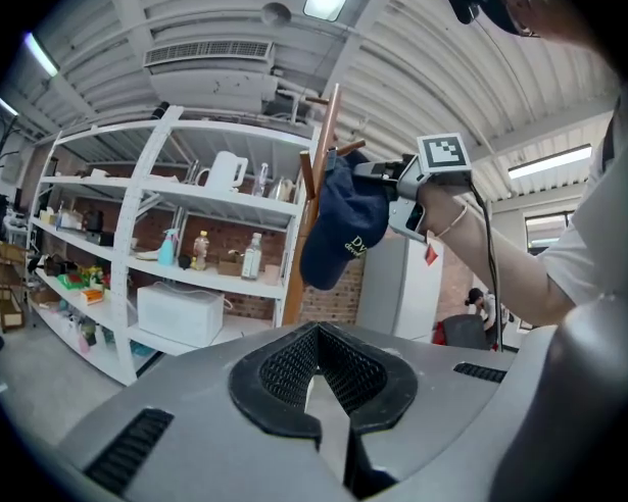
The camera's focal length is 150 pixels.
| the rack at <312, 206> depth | 0.294 metres. |
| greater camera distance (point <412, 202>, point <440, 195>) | Point <412, 202>. |
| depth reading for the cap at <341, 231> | 0.228 metres. |
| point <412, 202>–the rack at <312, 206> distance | 0.176 metres. |
